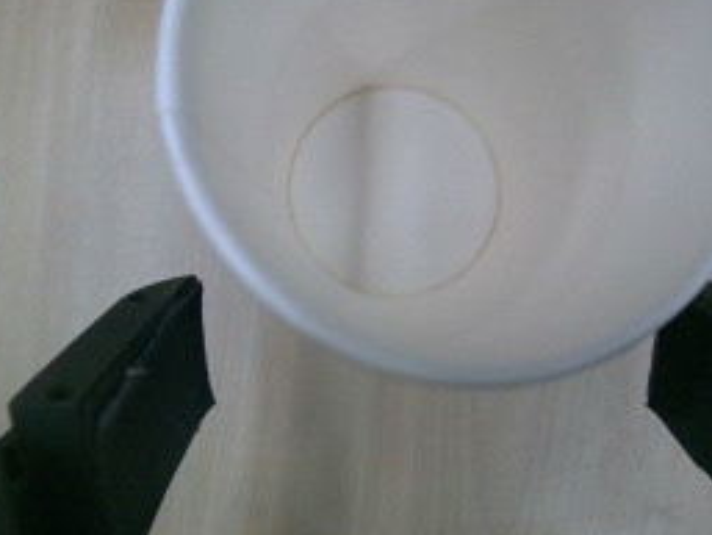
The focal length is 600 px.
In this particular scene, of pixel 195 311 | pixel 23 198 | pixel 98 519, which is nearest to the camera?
pixel 98 519

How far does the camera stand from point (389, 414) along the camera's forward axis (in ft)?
0.527

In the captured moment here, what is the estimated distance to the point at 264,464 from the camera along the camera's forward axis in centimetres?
15.8

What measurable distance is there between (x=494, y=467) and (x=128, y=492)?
116 millimetres

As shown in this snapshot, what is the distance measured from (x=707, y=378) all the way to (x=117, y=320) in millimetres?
77

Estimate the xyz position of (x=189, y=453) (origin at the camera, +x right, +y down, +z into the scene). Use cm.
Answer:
(-4.3, 4.8, 15.6)

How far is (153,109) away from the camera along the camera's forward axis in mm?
161

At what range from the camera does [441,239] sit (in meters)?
0.165

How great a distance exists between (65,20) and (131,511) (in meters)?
0.140

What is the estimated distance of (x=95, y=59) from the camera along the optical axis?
161 millimetres

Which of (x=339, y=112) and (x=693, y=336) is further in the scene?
(x=339, y=112)

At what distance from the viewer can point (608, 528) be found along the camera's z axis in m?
0.163

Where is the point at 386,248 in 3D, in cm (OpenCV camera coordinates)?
(0.8, -0.5, 16.3)

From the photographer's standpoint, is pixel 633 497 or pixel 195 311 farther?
pixel 633 497

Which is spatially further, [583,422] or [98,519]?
[583,422]

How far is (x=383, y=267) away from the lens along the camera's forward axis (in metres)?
0.163

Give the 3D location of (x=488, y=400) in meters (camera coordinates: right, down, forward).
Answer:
(0.036, 0.036, 0.163)

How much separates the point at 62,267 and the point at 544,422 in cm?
13.5

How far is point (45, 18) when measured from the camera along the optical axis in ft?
0.526

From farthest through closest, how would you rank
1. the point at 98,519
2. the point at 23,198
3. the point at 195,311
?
the point at 23,198 → the point at 195,311 → the point at 98,519

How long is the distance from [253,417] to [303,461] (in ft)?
0.058

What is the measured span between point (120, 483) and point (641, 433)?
0.146m

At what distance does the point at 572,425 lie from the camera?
0.164 metres
